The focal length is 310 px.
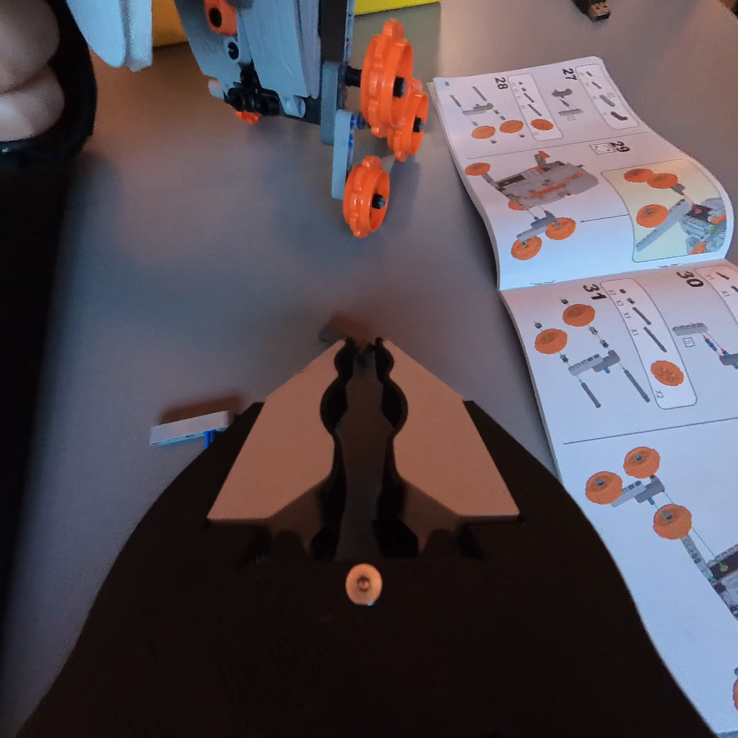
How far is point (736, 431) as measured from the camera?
13.8 centimetres

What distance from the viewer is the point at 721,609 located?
0.118 m

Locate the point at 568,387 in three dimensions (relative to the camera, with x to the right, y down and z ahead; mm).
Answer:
(94, 9, 146)

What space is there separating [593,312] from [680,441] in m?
0.068

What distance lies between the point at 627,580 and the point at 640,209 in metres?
0.179

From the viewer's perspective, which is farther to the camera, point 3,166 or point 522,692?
point 3,166

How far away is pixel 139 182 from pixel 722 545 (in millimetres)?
368

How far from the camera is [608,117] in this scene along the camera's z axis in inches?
8.15

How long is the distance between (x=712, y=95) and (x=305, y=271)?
0.305 m

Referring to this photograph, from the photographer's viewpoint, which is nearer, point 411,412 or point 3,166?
point 411,412

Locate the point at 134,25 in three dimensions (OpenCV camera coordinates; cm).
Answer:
(-6.2, -9.1, 8.2)

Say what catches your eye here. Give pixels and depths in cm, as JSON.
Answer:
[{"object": "beam", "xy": [187, 429], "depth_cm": 14.5}]

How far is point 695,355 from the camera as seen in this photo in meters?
0.147

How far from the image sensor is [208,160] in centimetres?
21.4

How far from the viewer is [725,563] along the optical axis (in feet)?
0.404

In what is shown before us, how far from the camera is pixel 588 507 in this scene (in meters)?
0.132

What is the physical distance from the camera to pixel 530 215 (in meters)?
0.168

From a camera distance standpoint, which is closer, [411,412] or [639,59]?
[411,412]
